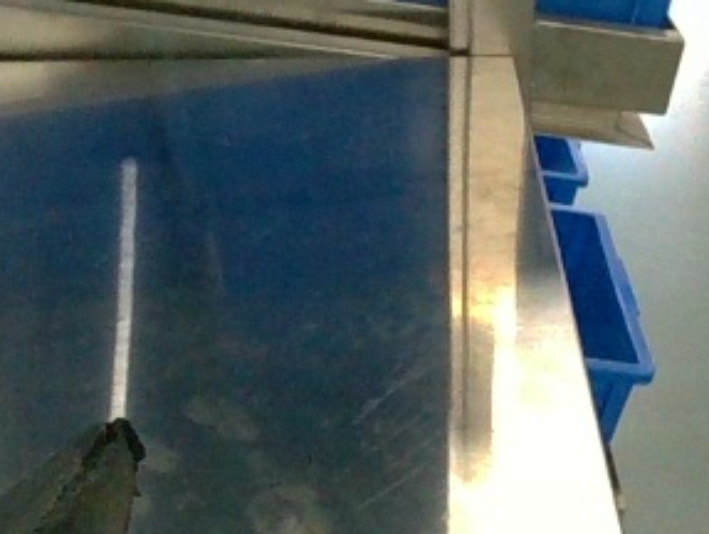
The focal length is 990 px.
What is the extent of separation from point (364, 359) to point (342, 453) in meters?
0.060

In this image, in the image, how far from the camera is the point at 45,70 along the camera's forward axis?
0.762 meters

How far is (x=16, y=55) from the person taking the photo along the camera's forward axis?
794mm

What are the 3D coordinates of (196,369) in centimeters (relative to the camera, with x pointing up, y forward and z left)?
(-4.6, 45.3, 7.0)

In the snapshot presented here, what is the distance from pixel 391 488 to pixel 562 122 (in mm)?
532

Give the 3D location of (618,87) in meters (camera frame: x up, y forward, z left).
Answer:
(0.151, 0.816, -0.223)

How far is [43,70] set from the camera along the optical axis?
30.00 inches

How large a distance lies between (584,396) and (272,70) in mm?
419

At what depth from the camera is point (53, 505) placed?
0.089 metres

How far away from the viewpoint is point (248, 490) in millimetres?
388

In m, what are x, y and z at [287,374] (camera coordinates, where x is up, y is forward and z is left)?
(-0.048, 0.446, 0.029)

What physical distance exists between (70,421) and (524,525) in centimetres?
19.3

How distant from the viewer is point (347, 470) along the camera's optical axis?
0.394m

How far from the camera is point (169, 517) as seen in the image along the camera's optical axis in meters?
0.377

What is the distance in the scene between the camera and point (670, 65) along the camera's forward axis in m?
0.804

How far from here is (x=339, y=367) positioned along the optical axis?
1.469 ft
